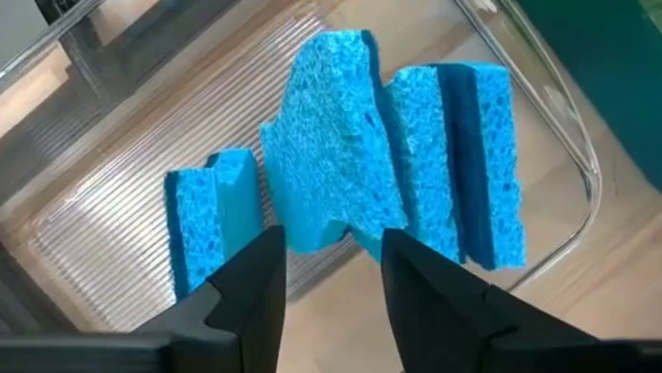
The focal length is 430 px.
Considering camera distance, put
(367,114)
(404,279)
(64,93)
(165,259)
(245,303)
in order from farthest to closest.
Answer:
(165,259), (64,93), (367,114), (404,279), (245,303)

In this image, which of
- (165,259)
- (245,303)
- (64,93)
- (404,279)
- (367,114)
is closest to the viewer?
(245,303)

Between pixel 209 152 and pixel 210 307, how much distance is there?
0.570ft

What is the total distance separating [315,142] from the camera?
0.149 metres

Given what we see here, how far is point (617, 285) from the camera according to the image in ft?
0.832

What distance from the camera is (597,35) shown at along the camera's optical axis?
0.670 feet

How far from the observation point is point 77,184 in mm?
225

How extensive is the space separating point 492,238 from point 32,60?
0.221m

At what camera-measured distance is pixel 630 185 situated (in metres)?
0.249

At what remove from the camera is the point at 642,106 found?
0.700 feet

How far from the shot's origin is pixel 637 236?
0.826 feet

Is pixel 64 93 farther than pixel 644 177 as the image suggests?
No

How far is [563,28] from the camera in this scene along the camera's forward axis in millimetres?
221

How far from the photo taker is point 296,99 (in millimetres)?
157

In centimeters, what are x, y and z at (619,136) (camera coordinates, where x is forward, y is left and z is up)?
(24.3, -15.7, 2.7)

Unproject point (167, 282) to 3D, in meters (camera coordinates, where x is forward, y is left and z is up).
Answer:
(0.233, 0.091, -0.053)

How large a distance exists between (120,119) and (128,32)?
0.153ft

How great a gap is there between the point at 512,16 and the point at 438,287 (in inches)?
8.25

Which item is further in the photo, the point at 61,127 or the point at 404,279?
the point at 61,127

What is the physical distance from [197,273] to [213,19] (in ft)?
0.486

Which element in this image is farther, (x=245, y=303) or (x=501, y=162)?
(x=501, y=162)

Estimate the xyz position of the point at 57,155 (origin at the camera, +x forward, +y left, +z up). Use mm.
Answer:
(221, 148, 17)

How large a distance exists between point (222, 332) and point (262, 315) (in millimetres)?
11
